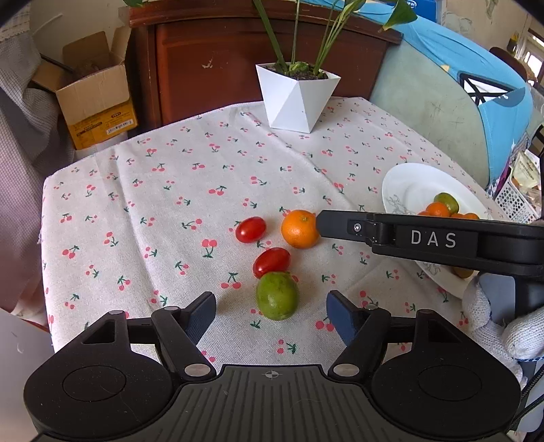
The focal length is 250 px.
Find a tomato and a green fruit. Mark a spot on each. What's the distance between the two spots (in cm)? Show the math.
Tomato: pixel (274, 260), depth ≈ 18.2 cm
Green fruit: pixel (276, 287), depth ≈ 15.8 cm
Offset across the image ≈ 1.5 cm
Depth offset = 18.2 − 15.8 = 2.4 cm
Total distance = √(offset across the image² + depth offset²) = √(1.5² + 2.4²) = 2.8 cm
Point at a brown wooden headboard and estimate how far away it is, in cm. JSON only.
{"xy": [199, 51], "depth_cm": 24.1}
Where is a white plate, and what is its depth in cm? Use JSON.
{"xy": [410, 186], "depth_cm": 27.9}
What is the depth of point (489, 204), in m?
0.305
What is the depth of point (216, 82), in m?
0.292
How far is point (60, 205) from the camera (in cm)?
19.4
